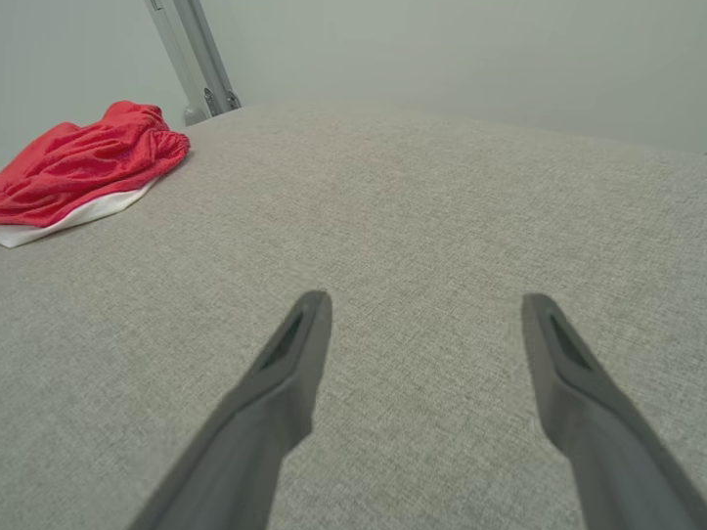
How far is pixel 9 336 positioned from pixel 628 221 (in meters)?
0.345

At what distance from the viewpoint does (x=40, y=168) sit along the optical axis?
396 millimetres

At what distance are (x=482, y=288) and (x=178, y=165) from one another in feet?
1.040

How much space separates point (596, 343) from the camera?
17.5cm

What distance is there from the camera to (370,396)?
0.186 m

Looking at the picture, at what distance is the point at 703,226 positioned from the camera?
215 mm

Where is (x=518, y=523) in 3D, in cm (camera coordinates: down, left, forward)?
(7.6, -4.8, 13.6)

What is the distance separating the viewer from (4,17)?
79.2 centimetres

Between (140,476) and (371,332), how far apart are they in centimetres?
10.4

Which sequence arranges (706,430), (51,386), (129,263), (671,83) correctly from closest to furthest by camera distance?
(706,430), (51,386), (129,263), (671,83)

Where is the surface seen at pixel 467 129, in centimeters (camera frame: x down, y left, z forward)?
(-10.9, -9.2, 38.1)

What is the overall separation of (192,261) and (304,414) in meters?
0.229

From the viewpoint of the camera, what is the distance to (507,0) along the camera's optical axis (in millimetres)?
582

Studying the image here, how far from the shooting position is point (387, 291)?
0.752ft

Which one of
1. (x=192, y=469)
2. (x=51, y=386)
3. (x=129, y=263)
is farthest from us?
(x=129, y=263)

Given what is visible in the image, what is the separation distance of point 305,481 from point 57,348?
174mm

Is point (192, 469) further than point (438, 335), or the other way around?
point (438, 335)

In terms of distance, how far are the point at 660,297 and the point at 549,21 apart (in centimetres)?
50.0

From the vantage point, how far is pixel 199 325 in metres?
0.249

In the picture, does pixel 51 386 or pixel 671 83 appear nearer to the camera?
pixel 51 386

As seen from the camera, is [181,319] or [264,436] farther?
[181,319]

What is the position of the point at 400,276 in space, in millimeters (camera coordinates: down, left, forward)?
(6, -23, 236)

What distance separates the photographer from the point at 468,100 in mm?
702
